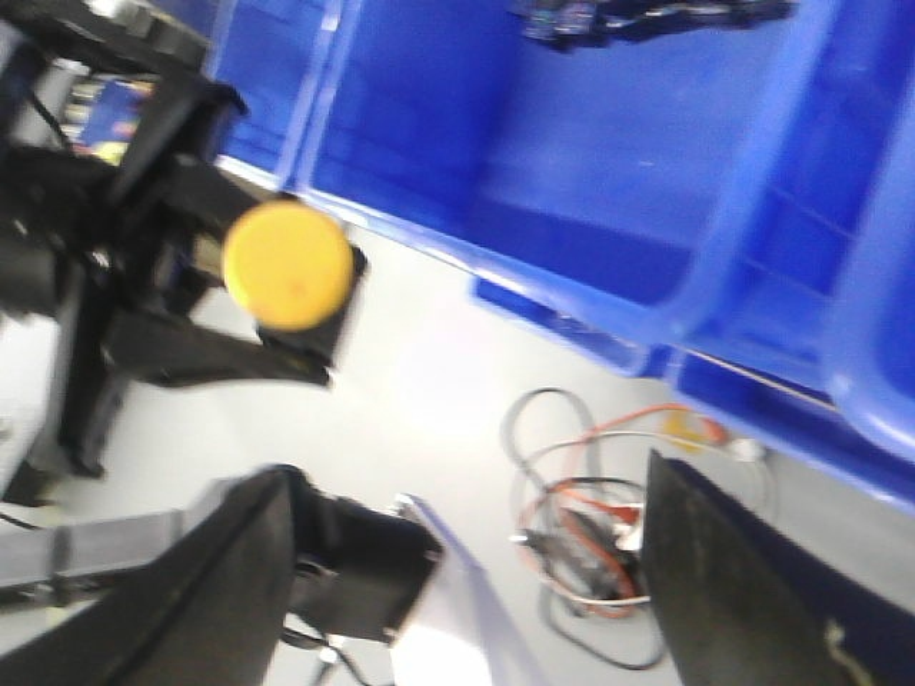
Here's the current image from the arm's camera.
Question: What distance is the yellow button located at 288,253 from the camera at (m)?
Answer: Along the camera's viewing axis, the yellow button located at 288,253 is 0.210 metres out.

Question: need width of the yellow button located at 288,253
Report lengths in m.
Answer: The span of the yellow button located at 288,253 from edge to edge is 0.039 metres.

